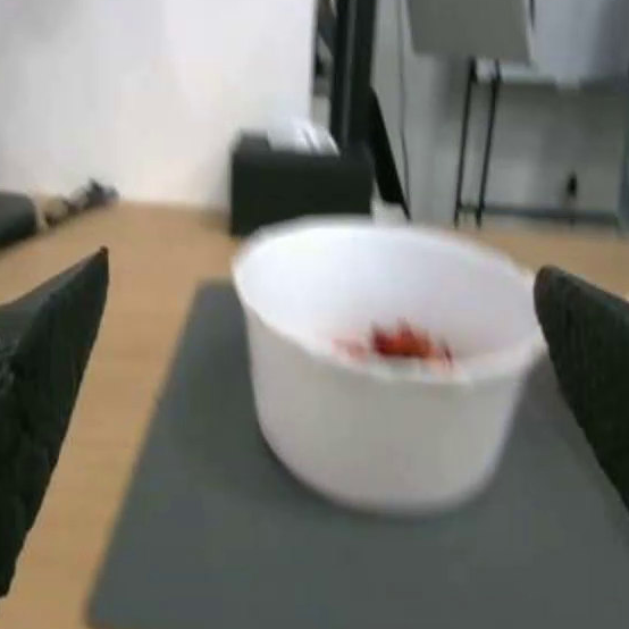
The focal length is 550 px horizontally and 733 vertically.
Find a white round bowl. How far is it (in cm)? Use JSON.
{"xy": [388, 437], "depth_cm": 33.1}
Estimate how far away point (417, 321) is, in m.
0.500
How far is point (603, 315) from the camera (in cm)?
9.9
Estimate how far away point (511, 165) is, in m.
2.946
